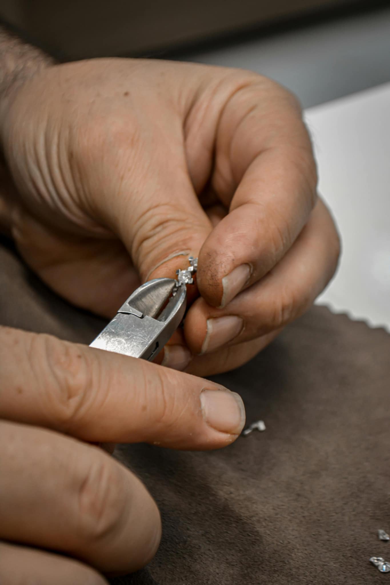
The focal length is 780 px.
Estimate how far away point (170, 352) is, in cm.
21.7
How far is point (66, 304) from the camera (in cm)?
29.2
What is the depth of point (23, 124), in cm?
26.1
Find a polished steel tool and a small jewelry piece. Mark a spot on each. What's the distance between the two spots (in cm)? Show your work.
Polished steel tool: at (147, 318), depth ≈ 19.9 cm
Small jewelry piece: at (187, 274), depth ≈ 21.3 cm
Gap across the image ≈ 1.5 cm
Depth gap = 21.3 - 19.9 = 1.4 cm
Total distance = √(gap across the image² + depth gap²) = √(1.5² + 1.4²) = 2.1 cm
